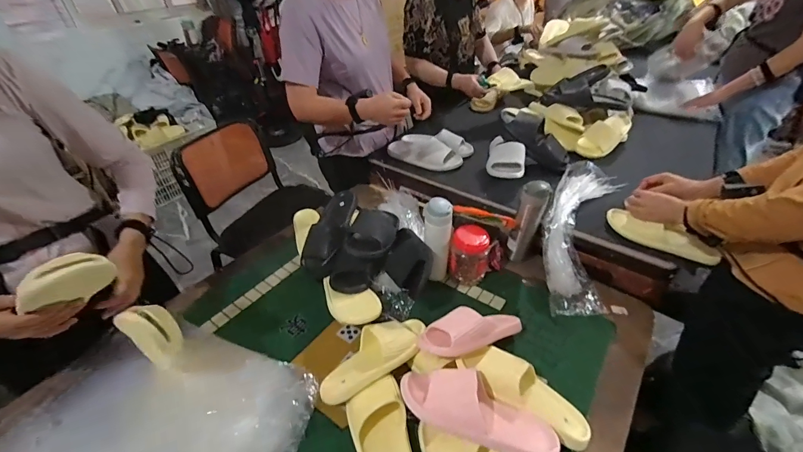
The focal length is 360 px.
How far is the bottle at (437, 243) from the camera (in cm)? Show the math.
Edges: (437, 197), (437, 281)
True size parallel to the image plane ~ 20.7 cm
Size in the image = 281 - 197 = 84 px
Distance from the camera = focal length * true size / size in the image = 360 * 20.7 / 84 = 88.7 cm
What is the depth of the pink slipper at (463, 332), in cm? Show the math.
Edges: (426, 351), (513, 315)
True size parallel to the image plane ~ 19.1 cm
Size in the image = sqrt((513 - 426)**2 + (351 - 315)**2) = 94 px
Distance from the camera = focal length * true size / size in the image = 360 * 19.1 / 94 = 73.1 cm
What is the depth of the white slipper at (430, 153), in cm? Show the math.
Edges: (392, 142), (461, 165)
True size parallel to the image plane ~ 24.8 cm
Size in the image = sqrt((461 - 392)**2 + (165 - 142)**2) = 73 px
Distance from the camera = focal length * true size / size in the image = 360 * 24.8 / 73 = 122.3 cm
